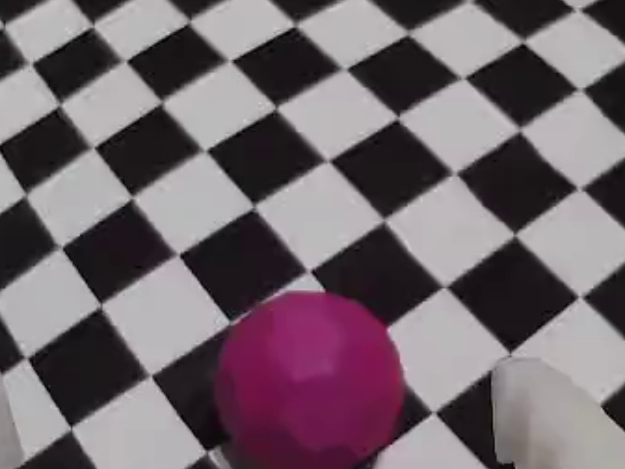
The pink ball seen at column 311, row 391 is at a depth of 0.167 m.
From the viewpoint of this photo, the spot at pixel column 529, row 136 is 0.231 m away.
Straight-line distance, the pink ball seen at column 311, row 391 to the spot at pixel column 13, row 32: 0.153 m.
